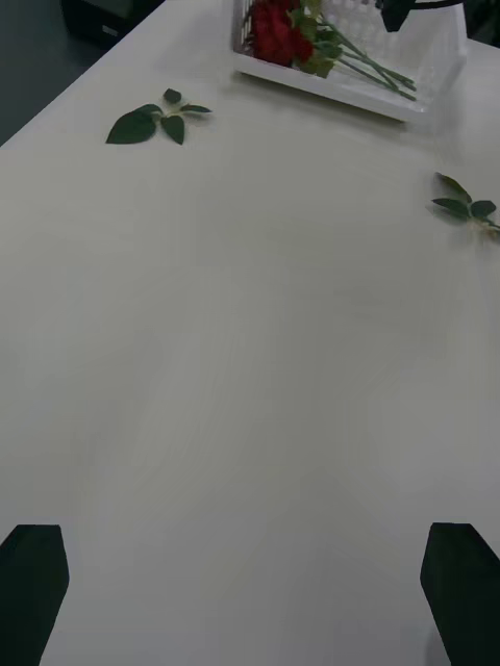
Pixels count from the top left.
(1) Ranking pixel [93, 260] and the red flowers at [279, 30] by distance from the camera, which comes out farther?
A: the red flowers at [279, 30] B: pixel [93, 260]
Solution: A
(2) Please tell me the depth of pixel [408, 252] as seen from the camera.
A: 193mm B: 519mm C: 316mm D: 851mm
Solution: B
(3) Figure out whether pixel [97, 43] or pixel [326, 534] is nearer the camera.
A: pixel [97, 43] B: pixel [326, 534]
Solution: B
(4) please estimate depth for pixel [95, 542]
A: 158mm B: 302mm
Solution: B
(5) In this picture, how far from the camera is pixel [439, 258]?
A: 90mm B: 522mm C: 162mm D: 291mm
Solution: B
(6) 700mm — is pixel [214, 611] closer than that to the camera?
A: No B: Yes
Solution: B
